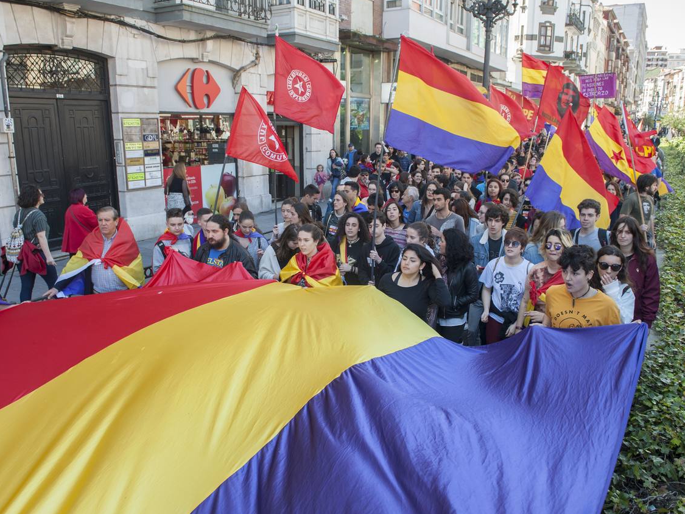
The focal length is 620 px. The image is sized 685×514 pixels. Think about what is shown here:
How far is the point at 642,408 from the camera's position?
143 inches

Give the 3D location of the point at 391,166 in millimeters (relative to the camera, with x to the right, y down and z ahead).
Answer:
(1213, -2223, 15200)

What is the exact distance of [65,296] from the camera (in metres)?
5.65

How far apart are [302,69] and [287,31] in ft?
29.2

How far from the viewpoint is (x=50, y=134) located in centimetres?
1084

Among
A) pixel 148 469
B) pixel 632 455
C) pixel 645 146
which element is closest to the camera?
pixel 148 469

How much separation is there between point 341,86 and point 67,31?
563 centimetres

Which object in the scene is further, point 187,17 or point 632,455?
point 187,17

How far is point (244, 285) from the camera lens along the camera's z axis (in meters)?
4.76

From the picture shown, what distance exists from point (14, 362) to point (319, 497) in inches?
83.5

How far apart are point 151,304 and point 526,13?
163 feet

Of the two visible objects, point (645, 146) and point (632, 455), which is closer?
point (632, 455)

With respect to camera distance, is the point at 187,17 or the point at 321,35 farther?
the point at 321,35

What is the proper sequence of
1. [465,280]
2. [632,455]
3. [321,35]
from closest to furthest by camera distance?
[632,455]
[465,280]
[321,35]

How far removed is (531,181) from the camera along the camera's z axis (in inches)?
250

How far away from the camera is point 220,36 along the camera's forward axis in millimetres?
13915

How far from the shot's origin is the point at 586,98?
10507mm

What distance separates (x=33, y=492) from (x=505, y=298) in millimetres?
3939

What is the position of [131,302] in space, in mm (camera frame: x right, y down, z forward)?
(-1467, 319, 4292)

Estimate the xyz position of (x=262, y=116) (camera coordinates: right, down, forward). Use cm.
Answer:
(-100, -176, 772)

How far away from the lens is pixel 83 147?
451 inches

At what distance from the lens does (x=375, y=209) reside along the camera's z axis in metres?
5.52

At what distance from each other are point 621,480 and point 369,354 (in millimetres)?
1420
